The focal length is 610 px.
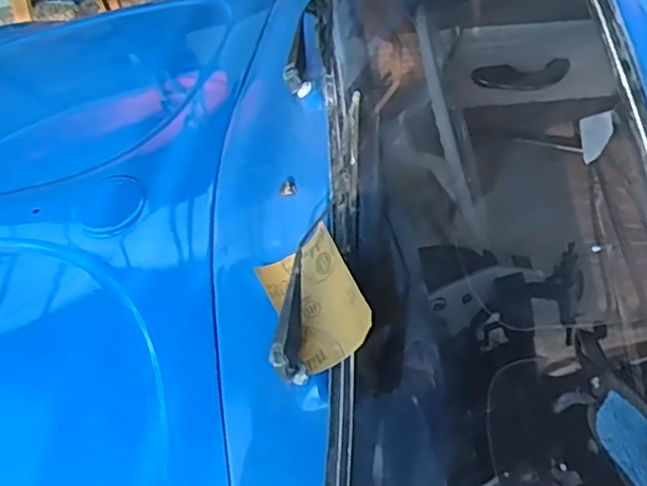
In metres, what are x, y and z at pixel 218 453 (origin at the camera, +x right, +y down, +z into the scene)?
(-0.104, 0.208, 0.606)

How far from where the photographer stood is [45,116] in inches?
65.66

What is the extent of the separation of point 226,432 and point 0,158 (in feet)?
5.158

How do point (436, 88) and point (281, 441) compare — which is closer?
point (281, 441)

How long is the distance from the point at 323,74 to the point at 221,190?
8.45 inches

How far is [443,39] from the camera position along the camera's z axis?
3.996 feet

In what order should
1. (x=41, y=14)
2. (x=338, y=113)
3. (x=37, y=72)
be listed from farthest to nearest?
(x=41, y=14), (x=37, y=72), (x=338, y=113)

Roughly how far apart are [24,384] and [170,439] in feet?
2.134

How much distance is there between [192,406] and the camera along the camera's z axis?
62.0 cm

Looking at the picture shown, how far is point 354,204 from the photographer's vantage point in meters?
0.678

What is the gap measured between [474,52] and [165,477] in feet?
3.324

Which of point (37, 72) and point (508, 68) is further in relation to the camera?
point (37, 72)

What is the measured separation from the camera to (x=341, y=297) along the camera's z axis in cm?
64.3

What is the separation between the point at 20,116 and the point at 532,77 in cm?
133.0

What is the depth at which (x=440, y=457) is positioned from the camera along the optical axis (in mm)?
1294

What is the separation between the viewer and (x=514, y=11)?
116.1cm

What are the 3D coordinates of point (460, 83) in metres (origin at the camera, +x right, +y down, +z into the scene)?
(0.296, -0.345, 1.323)

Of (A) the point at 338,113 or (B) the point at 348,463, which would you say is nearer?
(B) the point at 348,463

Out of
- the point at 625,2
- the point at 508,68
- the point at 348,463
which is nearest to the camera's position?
the point at 625,2

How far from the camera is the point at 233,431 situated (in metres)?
0.613

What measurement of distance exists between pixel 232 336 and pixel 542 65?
94.0cm

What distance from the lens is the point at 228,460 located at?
603 millimetres

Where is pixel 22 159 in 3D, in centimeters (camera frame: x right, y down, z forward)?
(-92.0, -25.6, 187.1)
